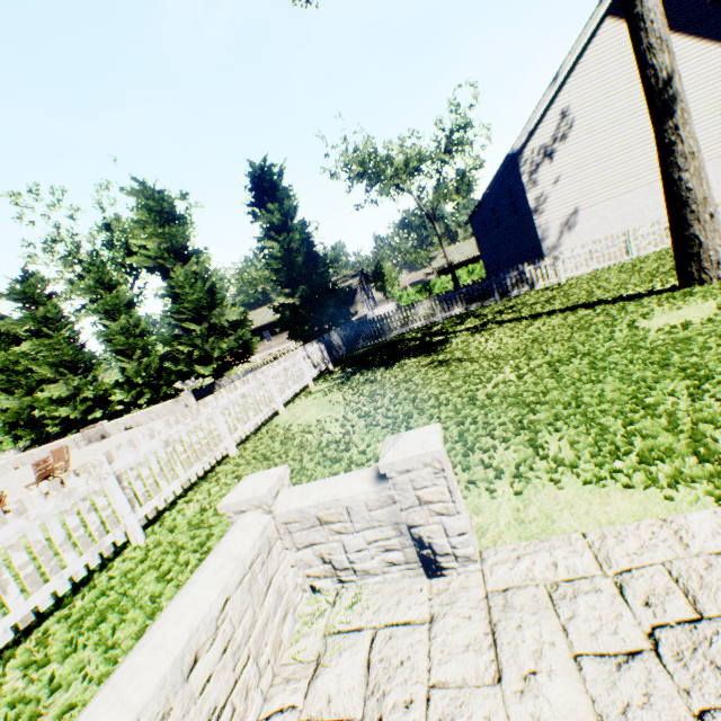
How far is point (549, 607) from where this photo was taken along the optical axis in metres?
2.11

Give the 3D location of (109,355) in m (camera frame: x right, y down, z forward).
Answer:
(-16.35, -0.33, 23.52)

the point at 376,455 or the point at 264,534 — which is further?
the point at 376,455

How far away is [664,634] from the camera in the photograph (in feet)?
5.82

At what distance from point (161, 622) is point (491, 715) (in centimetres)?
171

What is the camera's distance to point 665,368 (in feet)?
14.4

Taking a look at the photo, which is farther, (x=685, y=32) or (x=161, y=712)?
(x=685, y=32)

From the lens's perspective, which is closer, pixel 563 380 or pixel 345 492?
pixel 345 492

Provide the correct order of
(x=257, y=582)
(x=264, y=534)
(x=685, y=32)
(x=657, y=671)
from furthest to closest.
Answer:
(x=685, y=32), (x=264, y=534), (x=257, y=582), (x=657, y=671)

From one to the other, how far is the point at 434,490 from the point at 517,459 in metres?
1.77

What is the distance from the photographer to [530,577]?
2.35 meters

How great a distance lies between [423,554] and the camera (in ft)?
8.53

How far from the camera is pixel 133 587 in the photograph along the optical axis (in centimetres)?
410

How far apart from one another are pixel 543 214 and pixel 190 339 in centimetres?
2000

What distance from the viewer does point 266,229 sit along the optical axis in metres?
21.3

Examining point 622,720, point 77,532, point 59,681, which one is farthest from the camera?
point 77,532

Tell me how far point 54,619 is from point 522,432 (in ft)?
18.7

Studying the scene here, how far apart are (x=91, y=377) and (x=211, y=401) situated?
901 inches

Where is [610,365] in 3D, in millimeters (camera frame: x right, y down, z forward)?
(3539, 72, 5113)

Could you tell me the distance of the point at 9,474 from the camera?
22.1 meters

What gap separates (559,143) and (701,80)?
5.27 m

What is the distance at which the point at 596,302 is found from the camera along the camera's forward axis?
9312 millimetres

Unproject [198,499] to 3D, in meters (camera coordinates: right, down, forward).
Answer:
(-2.66, 2.29, 5.93)
